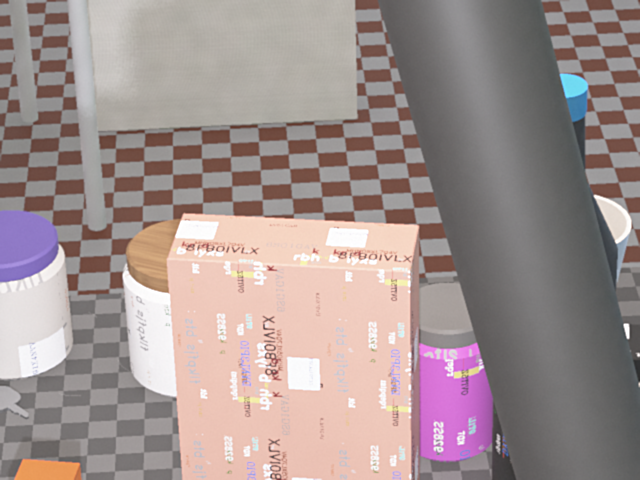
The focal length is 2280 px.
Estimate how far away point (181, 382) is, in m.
1.434
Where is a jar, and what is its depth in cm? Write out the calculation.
Location: (451, 379)
Edge pixels: (456, 283), (456, 461)
Apparent span = 461 - 283 = 178 px
Actual span ≈ 12.0 cm
Depth = focal length × actual span / apparent span = 2280 × 12.0 / 178 = 153.7 cm
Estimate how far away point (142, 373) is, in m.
1.613
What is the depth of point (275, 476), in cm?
146.4
